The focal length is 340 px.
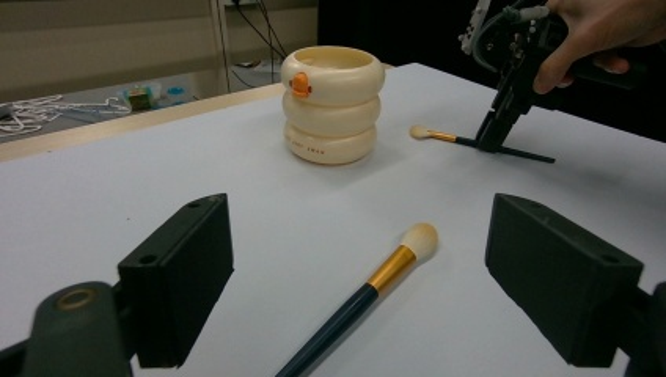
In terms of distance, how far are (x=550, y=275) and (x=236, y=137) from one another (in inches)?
14.49

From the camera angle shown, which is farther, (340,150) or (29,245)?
(340,150)

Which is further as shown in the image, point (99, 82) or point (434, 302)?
point (99, 82)

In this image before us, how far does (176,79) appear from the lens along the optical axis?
224.9 centimetres

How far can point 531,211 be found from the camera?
3.31 inches

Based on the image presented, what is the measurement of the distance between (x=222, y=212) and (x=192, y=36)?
1672 millimetres

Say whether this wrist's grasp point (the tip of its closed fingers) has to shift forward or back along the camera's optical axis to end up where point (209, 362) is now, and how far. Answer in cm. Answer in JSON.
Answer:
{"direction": "forward", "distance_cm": 7.5}

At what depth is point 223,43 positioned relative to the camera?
1.579 metres

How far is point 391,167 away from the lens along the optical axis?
361 mm

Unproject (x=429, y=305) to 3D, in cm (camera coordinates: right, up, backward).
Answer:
(6.5, -7.8, -22.5)

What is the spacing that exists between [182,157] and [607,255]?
0.363 metres

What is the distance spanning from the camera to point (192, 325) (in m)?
0.076

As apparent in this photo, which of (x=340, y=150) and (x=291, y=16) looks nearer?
(x=340, y=150)

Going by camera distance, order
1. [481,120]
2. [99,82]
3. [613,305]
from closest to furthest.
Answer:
[613,305], [481,120], [99,82]

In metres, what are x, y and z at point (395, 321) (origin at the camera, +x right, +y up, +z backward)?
(0.040, -0.084, -0.215)

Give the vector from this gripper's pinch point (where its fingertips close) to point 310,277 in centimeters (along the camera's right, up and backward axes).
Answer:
(-2.6, -5.6, -12.7)

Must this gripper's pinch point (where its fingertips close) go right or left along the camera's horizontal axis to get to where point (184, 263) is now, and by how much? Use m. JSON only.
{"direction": "left", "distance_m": 0.042}

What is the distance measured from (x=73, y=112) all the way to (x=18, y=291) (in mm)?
2182

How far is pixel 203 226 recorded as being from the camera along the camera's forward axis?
81 millimetres

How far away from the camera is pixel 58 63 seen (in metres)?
1.267

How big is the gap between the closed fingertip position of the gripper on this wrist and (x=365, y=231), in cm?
17.0

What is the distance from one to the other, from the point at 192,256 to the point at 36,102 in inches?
102.99

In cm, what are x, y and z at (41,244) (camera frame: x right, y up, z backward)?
(-21.6, -4.2, -25.1)

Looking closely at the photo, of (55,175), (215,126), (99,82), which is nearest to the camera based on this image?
(55,175)

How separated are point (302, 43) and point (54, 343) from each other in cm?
193.2

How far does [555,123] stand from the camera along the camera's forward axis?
46.7 cm

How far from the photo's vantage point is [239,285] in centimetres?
23.1
